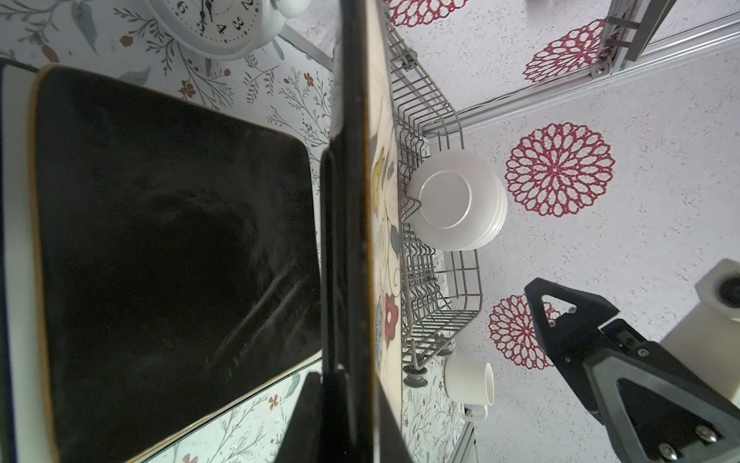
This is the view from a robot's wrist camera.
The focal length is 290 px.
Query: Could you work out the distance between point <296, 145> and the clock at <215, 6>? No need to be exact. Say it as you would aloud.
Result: twelve centimetres
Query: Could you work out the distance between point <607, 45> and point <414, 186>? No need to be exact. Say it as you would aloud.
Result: forty-six centimetres
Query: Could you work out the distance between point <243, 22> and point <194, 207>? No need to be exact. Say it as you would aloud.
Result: fourteen centimetres
